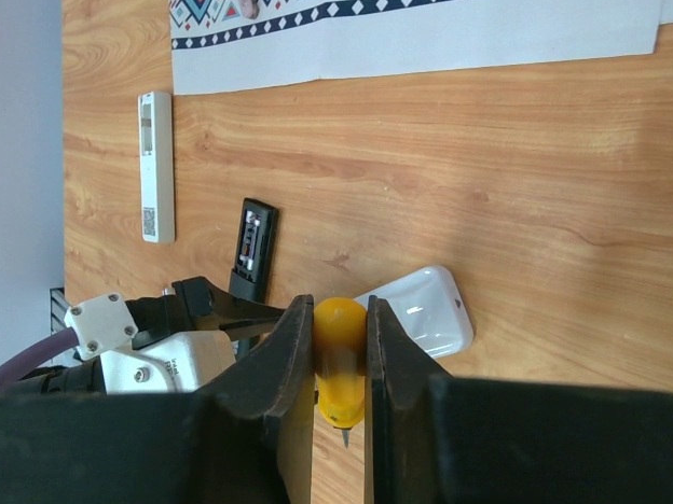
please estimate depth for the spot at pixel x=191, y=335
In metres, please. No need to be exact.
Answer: 0.18
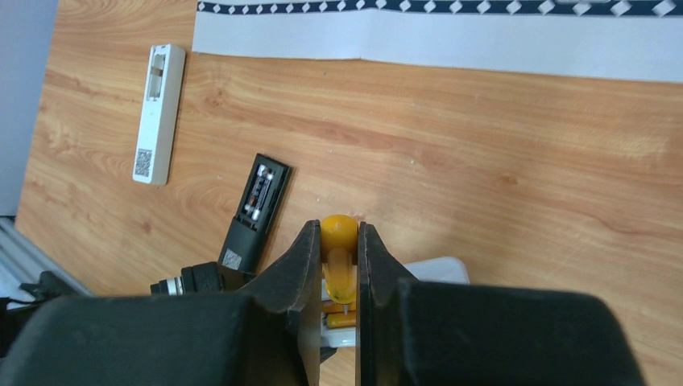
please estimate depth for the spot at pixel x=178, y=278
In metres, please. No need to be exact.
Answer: 0.17
